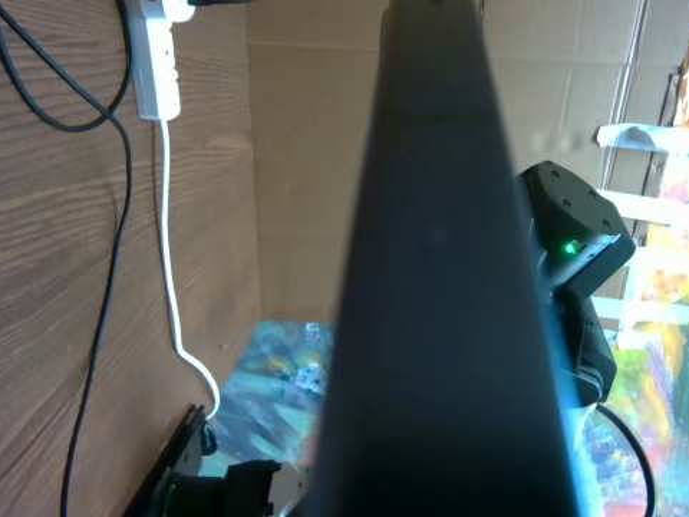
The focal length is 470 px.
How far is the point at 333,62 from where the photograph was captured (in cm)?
90.8

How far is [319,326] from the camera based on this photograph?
1.126 m

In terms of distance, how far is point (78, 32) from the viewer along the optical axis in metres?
0.430

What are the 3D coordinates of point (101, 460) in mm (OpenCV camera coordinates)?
(-243, 203, 492)

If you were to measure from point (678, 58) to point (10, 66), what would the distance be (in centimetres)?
106.2

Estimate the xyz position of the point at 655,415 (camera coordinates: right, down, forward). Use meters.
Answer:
(0.809, 0.410, 1.131)

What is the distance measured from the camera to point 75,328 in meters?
0.443

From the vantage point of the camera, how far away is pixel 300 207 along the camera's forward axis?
101.2cm

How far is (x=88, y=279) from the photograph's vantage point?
45.8 cm

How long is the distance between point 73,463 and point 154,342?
0.551ft

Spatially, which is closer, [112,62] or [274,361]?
[112,62]

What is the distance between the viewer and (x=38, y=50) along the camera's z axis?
38.1 centimetres

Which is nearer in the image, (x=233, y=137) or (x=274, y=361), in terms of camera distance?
(x=233, y=137)

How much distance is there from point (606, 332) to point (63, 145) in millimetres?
1108

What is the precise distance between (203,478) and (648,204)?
3.258 feet

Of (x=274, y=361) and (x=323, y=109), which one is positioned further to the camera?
(x=274, y=361)

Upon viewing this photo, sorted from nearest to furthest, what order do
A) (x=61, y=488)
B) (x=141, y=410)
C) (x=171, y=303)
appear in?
(x=61, y=488) < (x=141, y=410) < (x=171, y=303)

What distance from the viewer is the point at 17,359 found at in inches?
14.90

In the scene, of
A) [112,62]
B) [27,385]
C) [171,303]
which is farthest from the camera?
[171,303]

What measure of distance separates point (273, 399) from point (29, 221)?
2.968ft

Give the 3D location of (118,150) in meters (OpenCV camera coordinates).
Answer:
(-0.229, -0.111, 0.499)

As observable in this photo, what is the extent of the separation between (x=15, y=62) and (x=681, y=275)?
1.218 meters

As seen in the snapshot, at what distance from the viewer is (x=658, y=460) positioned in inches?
46.10
